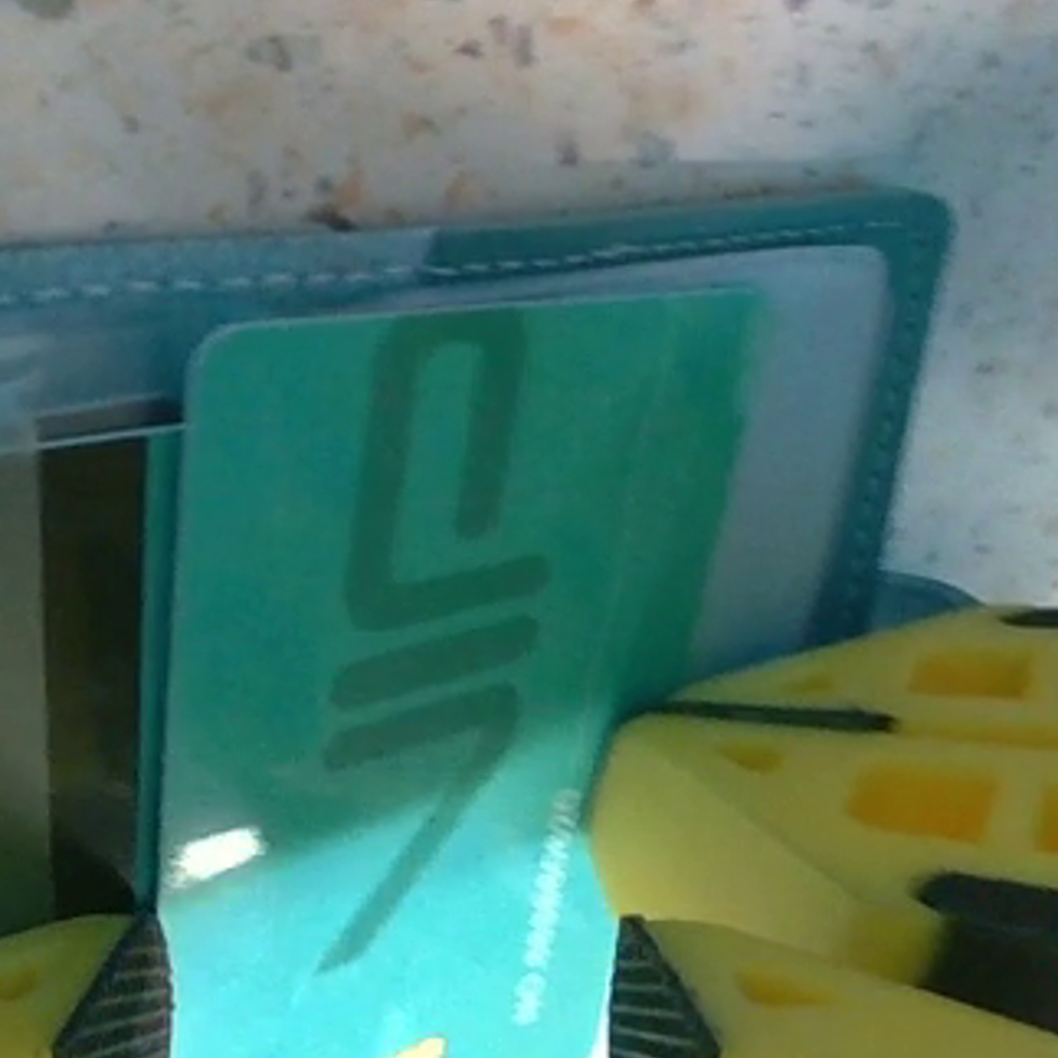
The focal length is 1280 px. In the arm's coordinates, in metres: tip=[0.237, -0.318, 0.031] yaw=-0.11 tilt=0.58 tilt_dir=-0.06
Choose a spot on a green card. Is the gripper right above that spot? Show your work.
Green card: at (437, 646)
Spot straight below the gripper: (306, 885)
Gap right in the image ≈ 0.012 m
Gap up in the image ≈ 0.018 m
Image right, in the arm's axes = (cos(yaw), sin(yaw)) = (cos(-0.11), sin(-0.11)) = (0.994, -0.110)
Image up, in the arm's axes = (-sin(yaw), cos(yaw)) = (0.110, 0.994)
Move = gap right × image right + gap up × image up = 0.012 × (0.994, -0.110) + 0.018 × (0.110, 0.994) = (0.014, 0.017) m
Goal = tip + move = (0.237, -0.318) + (0.014, 0.017) = (0.251, -0.301) m
Length of the move = √(0.014² + 0.017²) = 0.022 m
Lined up (within 0.02 m)? 0.022 ≥ 0.02, so no
